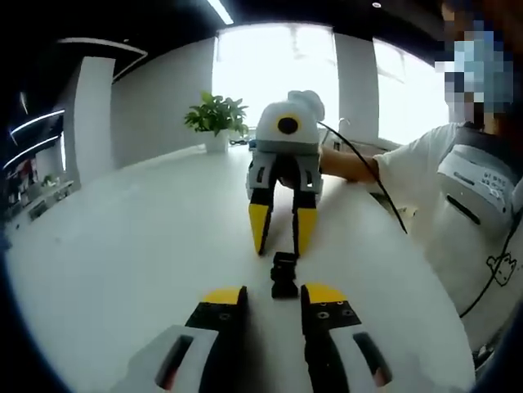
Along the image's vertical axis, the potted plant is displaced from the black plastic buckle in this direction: up.
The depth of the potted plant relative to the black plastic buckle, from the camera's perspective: farther.
